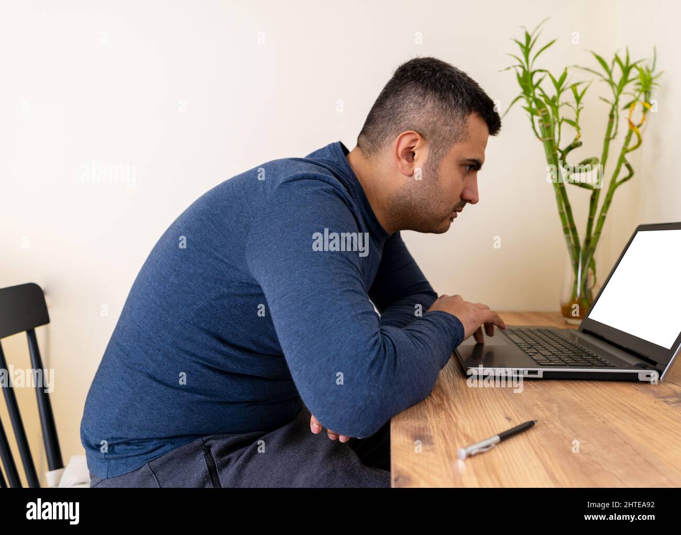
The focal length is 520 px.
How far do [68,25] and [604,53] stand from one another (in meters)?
1.53

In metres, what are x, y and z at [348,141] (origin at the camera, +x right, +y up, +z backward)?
(0.02, 0.36, -1.50)

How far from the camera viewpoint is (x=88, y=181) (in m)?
1.51

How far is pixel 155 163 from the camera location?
151 cm

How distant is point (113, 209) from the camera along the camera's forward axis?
1.52 m

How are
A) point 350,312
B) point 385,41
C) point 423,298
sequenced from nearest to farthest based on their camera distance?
point 350,312, point 423,298, point 385,41

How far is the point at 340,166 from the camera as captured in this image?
941 mm

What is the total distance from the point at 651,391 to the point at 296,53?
1220 mm

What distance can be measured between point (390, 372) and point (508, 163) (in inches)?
42.4

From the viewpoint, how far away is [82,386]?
5.15 feet

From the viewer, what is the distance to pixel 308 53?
1.49 m

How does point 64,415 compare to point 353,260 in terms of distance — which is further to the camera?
point 64,415

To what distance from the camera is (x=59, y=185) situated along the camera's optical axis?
151 cm

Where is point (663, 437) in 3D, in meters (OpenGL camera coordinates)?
(0.36, -0.19, -0.58)

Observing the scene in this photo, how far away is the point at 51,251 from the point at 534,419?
142 cm

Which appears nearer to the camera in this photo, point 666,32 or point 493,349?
point 493,349

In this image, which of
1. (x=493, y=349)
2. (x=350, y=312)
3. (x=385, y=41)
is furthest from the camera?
(x=385, y=41)

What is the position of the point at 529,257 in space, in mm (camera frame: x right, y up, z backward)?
(562, 30, -1553)

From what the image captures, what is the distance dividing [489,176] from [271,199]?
3.22 ft

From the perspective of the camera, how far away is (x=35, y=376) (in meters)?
1.20

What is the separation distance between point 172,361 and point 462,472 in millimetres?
506

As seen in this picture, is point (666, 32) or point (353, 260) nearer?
point (353, 260)

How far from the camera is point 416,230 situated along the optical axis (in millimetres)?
1046
